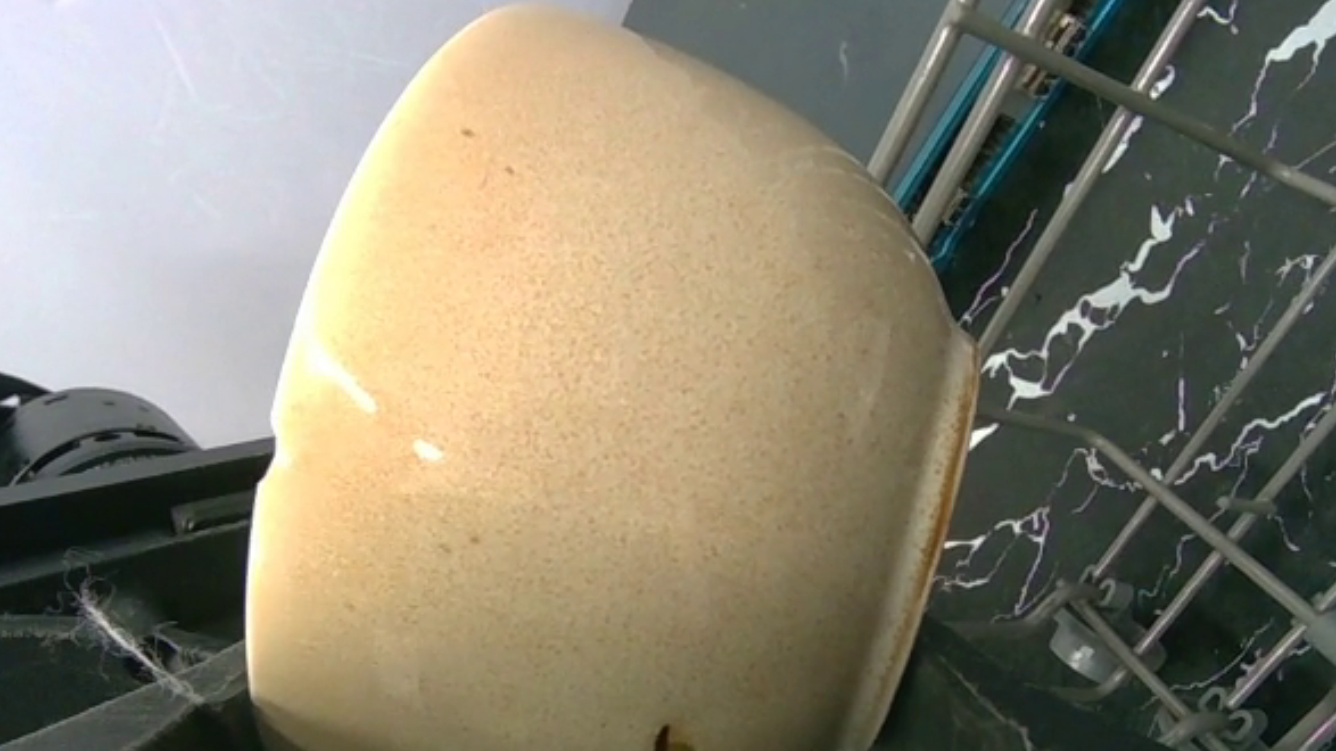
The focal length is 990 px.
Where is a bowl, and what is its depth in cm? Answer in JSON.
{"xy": [622, 406], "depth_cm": 9.5}
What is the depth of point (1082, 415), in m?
0.351
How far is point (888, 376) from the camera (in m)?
0.103
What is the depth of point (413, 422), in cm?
9.2
